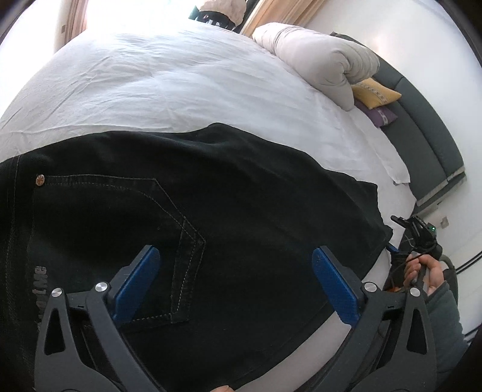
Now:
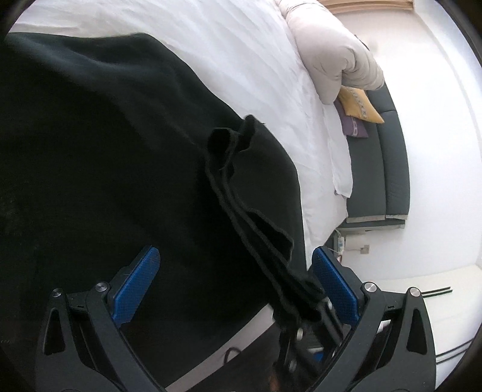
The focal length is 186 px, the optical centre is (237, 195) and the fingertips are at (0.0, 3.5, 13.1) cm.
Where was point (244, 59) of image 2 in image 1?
[271, 110]
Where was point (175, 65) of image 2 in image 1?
[243, 135]
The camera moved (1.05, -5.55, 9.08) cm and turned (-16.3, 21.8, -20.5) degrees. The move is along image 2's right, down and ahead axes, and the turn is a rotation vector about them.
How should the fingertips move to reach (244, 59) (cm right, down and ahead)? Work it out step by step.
Same point in image 1: (271, 110)
Lens distortion: too large to triangulate
Depth ≈ 23.2 cm
Right of the camera ≈ 1.1 cm
Down from the camera ≈ -21.0 cm
Offset = (right, down, depth) - fingertips = (1.1, -21.0, 23.2) - (0.0, 3.5, 13.1) = (1.1, -24.5, 10.1) cm
Between the fingers? no
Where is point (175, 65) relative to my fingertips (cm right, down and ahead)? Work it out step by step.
Same point in image 1: (243, 135)
Lens distortion: too large to triangulate
Depth ≈ 12.0 cm
Right of the camera ≈ -5.1 cm
Down from the camera ≈ -10.8 cm
Offset = (right, down, depth) - fingertips = (-5.1, -10.8, 12.0) - (0.0, 3.5, 13.1) = (-5.1, -14.3, -1.1) cm
Between the fingers? no
